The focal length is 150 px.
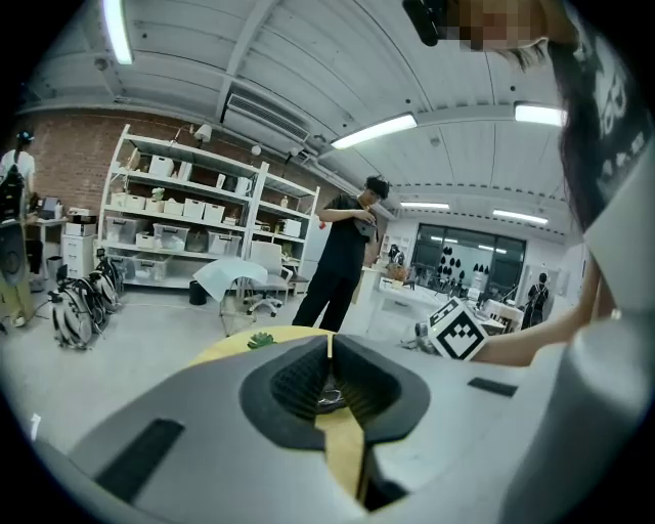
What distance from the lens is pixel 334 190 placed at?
347.6 cm

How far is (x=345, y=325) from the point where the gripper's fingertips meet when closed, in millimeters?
2231

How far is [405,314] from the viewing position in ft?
4.46

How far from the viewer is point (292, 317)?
6.376 ft

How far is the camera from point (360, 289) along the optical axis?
3.00 meters

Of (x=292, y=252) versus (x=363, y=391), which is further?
(x=292, y=252)

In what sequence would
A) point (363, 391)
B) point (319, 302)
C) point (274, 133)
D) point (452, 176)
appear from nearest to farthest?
1. point (363, 391)
2. point (319, 302)
3. point (274, 133)
4. point (452, 176)

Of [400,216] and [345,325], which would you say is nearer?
[345,325]

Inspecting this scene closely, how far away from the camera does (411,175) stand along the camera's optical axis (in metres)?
2.75

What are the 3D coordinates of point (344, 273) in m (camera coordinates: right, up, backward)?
(0.132, -0.104, -1.254)

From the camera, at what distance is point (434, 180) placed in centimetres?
261.4

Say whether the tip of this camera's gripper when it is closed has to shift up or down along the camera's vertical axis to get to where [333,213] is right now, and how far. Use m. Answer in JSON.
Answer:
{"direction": "up", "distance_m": 0.422}

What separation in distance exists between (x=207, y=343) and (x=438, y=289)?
5.58m

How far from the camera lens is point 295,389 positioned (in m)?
0.07

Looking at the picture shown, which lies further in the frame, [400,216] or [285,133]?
[400,216]

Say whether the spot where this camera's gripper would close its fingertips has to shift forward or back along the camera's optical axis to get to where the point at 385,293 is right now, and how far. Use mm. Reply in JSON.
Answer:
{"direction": "forward", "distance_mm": 1166}

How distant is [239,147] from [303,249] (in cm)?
208.7

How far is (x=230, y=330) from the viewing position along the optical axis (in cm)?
136.4

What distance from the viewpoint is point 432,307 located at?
3.672 feet

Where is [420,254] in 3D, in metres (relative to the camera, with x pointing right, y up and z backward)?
(3.061, 0.225, -4.697)

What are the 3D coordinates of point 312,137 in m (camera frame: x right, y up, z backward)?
(-0.272, 2.160, -2.264)

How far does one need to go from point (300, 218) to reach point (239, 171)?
1246 millimetres

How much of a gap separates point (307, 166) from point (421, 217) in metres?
3.92

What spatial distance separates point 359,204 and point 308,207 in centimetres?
194.9

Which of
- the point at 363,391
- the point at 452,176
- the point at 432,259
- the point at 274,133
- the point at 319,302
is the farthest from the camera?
the point at 432,259

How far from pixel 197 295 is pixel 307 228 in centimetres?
188.3

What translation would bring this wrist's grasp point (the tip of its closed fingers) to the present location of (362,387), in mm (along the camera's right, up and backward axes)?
(10, -13, 43)
